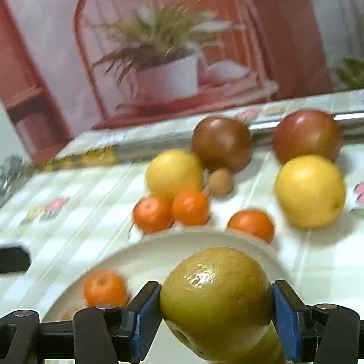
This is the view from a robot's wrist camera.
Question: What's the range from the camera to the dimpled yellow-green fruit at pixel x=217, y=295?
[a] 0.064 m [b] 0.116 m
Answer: b

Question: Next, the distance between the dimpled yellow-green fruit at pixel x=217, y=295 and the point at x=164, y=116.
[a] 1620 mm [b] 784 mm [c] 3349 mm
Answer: b

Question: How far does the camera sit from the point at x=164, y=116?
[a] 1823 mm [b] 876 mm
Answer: b

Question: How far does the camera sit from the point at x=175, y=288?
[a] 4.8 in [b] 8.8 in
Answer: a

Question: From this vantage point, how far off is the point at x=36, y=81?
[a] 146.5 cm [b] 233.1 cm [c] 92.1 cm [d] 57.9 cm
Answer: c

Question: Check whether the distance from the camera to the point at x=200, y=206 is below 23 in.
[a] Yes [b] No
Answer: a

